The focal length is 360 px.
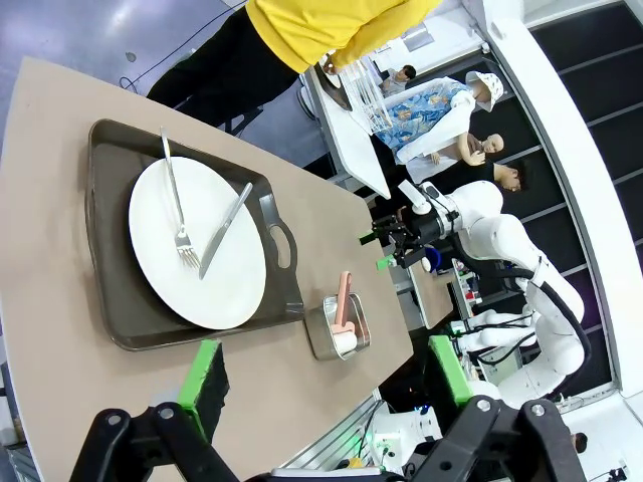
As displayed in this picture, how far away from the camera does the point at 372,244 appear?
1230mm

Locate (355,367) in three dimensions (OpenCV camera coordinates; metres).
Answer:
(0.079, 0.277, 0.805)

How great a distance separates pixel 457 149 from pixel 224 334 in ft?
6.63

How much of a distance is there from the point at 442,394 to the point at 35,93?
1.631 feet

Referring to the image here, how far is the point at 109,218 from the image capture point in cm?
38.2

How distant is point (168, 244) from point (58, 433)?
0.27 meters

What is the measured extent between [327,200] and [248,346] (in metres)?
0.57

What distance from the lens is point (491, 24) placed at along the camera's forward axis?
12.005ft

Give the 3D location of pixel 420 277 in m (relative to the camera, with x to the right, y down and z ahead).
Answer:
(0.629, 0.196, 2.239)

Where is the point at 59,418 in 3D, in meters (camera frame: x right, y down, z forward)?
(-0.242, 0.159, 0.249)

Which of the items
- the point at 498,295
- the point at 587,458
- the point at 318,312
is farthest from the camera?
the point at 498,295

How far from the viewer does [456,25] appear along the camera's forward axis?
3675 millimetres

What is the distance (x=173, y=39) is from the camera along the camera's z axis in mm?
1975

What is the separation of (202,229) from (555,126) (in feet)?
14.74

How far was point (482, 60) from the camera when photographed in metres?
3.84

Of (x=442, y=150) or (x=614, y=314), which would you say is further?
(x=614, y=314)

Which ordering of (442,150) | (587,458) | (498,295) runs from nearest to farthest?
(442,150)
(587,458)
(498,295)

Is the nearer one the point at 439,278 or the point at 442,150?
the point at 442,150

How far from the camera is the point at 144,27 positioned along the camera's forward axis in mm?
1740

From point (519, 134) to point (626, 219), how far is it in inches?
67.88

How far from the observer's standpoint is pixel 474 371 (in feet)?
8.42

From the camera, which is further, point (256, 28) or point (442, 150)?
point (442, 150)

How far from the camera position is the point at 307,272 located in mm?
766
